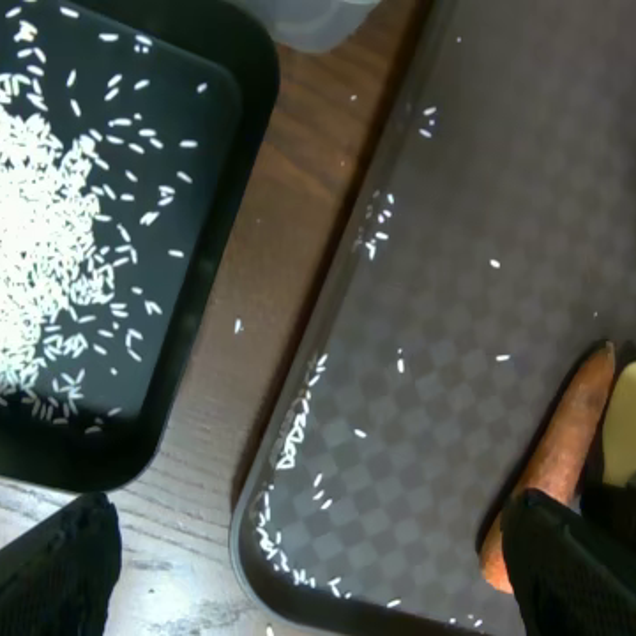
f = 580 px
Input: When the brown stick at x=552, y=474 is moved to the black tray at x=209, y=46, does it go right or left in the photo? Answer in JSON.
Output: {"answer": "left"}
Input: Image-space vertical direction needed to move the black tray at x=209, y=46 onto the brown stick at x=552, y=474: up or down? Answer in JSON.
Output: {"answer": "down"}
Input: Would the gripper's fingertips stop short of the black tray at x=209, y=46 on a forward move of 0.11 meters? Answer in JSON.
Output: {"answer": true}
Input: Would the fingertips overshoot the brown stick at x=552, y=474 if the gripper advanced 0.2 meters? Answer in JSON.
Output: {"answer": true}
